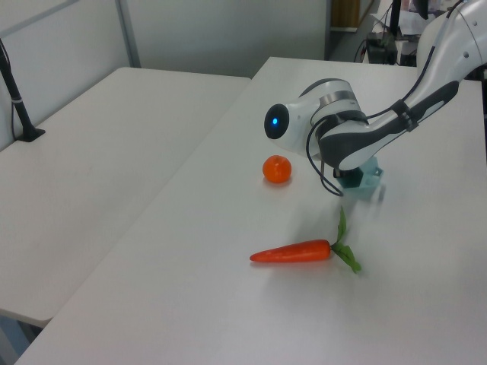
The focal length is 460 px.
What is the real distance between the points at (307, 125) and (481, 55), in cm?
31.5
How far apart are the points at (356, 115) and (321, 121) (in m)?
0.063
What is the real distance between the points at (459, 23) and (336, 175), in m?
0.422
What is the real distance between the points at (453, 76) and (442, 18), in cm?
10.2
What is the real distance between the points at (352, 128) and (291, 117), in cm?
11.3
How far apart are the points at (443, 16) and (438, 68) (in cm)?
9.4
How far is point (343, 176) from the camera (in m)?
1.076
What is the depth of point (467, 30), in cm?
75.4
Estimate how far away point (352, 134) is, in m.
0.816
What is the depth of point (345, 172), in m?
1.085
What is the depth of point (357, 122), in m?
0.827
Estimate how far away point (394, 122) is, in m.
0.800
